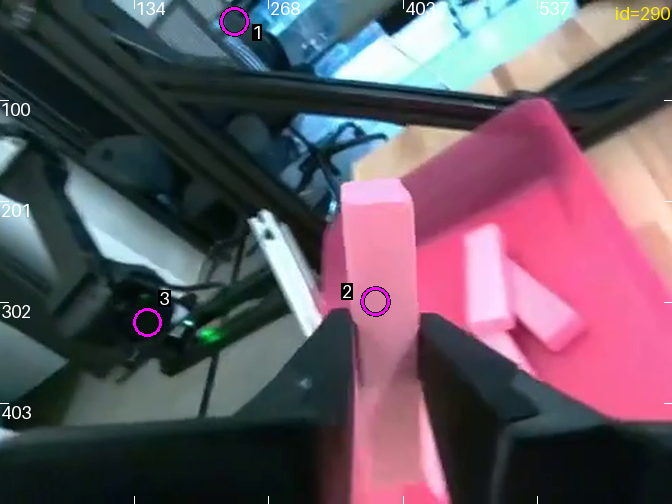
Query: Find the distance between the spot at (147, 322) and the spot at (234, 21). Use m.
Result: Roughly 2.65 m.
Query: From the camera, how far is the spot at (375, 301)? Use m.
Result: Roughly 0.09 m.
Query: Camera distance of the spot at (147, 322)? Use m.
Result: Roughly 0.52 m.
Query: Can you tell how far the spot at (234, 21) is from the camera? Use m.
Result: Roughly 2.71 m.
